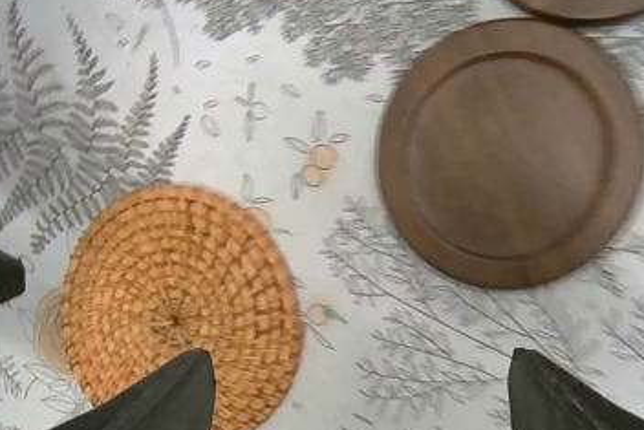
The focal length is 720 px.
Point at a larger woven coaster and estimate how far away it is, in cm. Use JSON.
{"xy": [176, 271], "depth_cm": 28.2}
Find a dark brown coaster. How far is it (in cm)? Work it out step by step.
Position in the image: (509, 143)
Opposite edges: (511, 21), (511, 286)
Size in pixels = 286 - 21 = 265 px
Real size ≈ 8.7 cm
Depth = focal length × real size / size in pixels = 720 × 8.7 / 265 = 23.6 cm
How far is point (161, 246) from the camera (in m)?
0.283
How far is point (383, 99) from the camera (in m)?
0.257
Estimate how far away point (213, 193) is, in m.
0.275
